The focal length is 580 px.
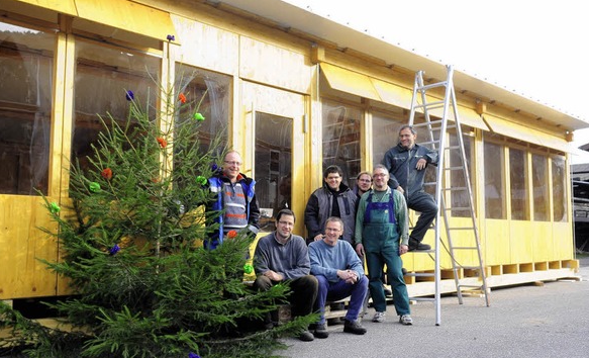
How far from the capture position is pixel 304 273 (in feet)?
18.5

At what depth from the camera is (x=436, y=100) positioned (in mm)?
9382

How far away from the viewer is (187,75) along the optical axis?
243 inches

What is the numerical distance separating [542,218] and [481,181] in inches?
98.4

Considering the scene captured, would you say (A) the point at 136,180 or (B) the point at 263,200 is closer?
(A) the point at 136,180

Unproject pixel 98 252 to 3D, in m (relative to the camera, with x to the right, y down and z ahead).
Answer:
(-1.43, 0.54, 4.23)

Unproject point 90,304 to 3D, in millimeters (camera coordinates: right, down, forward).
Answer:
(-1628, 1004, 4608)

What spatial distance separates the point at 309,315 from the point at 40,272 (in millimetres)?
2324

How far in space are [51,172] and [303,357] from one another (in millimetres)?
2695

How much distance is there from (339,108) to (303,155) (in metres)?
1.03

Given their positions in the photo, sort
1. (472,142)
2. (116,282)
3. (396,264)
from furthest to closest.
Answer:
(472,142)
(396,264)
(116,282)

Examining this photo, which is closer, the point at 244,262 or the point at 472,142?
the point at 244,262

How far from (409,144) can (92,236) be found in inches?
154

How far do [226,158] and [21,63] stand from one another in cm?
197

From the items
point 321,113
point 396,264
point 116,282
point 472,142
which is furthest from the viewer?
point 472,142

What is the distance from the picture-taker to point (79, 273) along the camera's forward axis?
14.2ft

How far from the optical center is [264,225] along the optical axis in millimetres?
6702

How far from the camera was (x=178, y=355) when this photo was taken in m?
4.35

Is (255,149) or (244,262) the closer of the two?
(244,262)

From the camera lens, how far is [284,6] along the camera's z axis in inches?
260

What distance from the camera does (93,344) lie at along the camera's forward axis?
14.8 ft

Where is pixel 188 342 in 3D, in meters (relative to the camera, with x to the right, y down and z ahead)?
(-0.76, 1.17, 4.16)

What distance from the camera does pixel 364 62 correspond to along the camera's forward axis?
830 centimetres
